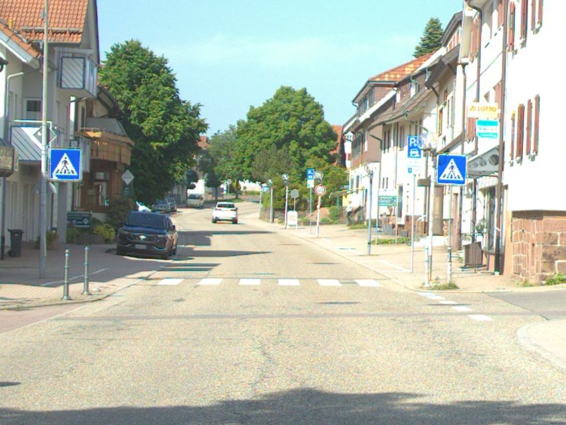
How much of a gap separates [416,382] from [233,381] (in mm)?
1697

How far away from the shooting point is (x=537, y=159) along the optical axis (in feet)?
156

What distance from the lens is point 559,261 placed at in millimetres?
42984

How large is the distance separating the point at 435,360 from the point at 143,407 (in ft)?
18.8

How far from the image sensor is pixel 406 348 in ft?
75.1

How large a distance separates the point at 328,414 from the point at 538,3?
3530 cm

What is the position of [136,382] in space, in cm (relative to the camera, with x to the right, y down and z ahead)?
(-134, 155, 1814)

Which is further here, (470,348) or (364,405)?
(470,348)

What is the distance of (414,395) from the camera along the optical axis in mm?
16774

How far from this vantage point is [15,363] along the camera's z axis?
66.2ft

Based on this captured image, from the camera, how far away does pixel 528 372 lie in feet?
63.3

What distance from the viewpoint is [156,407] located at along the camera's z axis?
51.7 ft

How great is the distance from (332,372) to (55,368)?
2771mm

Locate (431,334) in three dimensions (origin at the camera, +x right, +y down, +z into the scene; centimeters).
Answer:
(189, 155, 2510)

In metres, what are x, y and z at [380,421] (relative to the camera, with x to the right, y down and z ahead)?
(0.73, 1.56, 14.74)

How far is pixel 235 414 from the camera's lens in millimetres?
15298

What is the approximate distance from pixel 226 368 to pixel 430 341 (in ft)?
16.7

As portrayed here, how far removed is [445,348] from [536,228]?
25593mm

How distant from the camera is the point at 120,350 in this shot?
22346 millimetres
